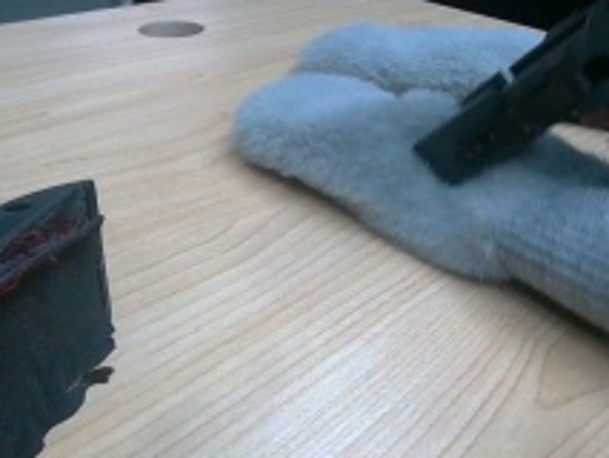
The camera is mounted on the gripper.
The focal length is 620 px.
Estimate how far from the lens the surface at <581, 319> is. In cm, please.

About 20.1 centimetres.

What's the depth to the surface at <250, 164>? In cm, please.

The surface at <250, 164> sits about 29.2 centimetres away.

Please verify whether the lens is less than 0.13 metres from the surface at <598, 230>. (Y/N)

N

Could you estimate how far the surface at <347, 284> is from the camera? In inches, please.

Close to 8.5 inches.

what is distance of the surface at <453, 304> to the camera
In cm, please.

The depth is 20.6 centimetres.

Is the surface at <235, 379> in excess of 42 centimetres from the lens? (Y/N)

N

